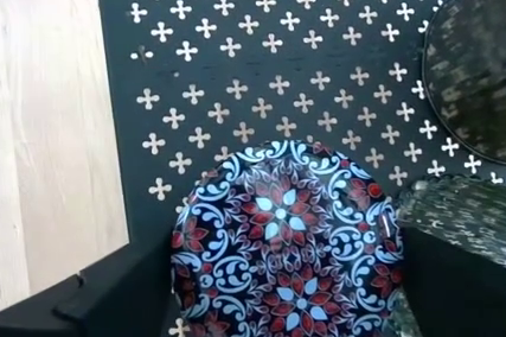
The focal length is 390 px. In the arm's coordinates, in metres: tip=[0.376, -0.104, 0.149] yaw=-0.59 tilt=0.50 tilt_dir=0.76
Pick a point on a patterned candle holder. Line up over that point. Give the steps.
Patterned candle holder: pixel (284, 258)
Spot straight below the gripper: (291, 243)
Offset right in the picture ≈ -0.005 m
Offset up in the picture ≈ -0.003 m
Picture right, in the arm's axes = (cos(yaw), sin(yaw)) = (cos(-0.59), sin(-0.59)) = (0.831, -0.556)
Picture up, in the arm's axes = (-sin(yaw), cos(yaw)) = (0.556, 0.831)
Move = offset right * picture right + offset up * picture up = -0.005 * (0.831, -0.556) + (-0.003) * (0.556, 0.831) = (-0.006, 0.000) m
Goal = tip + move = (0.376, -0.104) + (-0.006, 0.000) = (0.370, -0.104) m
Length of the move = sqrt((-0.006)^2 + 0.000^2) = 0.006 m
Lined up to begin with (within 0.02 m)? 0.006 < 0.02, so yes
